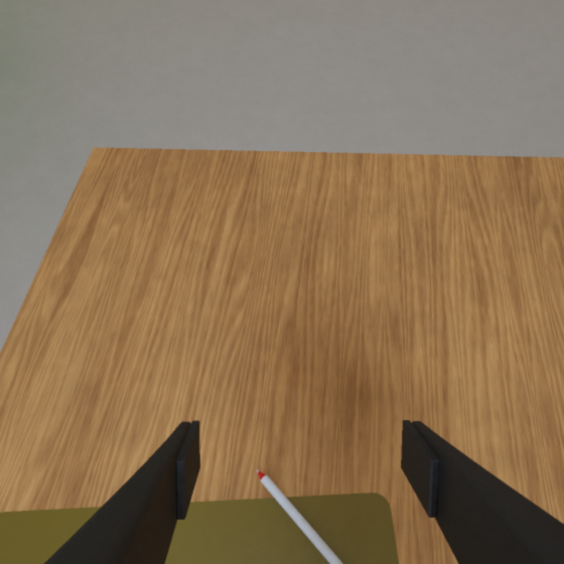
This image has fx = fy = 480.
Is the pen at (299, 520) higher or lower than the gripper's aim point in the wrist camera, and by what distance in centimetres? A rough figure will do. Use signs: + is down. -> +17
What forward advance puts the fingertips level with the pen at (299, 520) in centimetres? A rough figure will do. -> 23
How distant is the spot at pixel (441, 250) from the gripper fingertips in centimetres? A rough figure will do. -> 43
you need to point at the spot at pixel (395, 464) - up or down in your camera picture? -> down
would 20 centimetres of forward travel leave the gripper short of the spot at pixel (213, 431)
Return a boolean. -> true
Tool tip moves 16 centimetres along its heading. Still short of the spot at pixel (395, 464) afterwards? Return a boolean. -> true
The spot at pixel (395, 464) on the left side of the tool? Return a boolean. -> false
